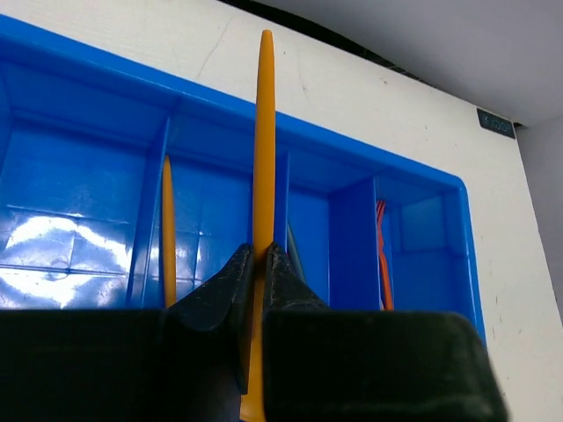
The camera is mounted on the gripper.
What is the Euclidean distance between the point at column 63, row 287 and the point at column 481, row 246, in inches? Answer in a sentence. The real-world distance between the point at column 63, row 287 and the point at column 481, row 246 is approximately 18 inches.
How big is the depth gap between the point at column 448, row 263 and the point at column 63, row 287, in inches? Answer in a sentence. The difference in camera distance, the point at column 448, row 263 minus the point at column 63, row 287, is 4 inches.
Looking from the camera, how much further away is the point at column 481, row 246 than the point at column 220, row 277, in inches? Answer in a sentence. Along the optical axis, the point at column 481, row 246 is offset behind the point at column 220, row 277 by 14 inches.
Estimate the distance that separates the point at column 207, row 123 and the point at column 168, row 116. Use inches. Answer in a sentence. From the point at column 207, row 123 to the point at column 168, row 116 it is 1 inch.
Tell me the distance from the viewpoint to the point at column 339, row 148. Use inches. Answer in a sentence. Looking through the camera, the point at column 339, row 148 is about 9 inches away.
Estimate how far from the lens the point at column 207, row 123 is. Use inches. Answer in a sentence. From where the picture was taken, the point at column 207, row 123 is about 8 inches away.
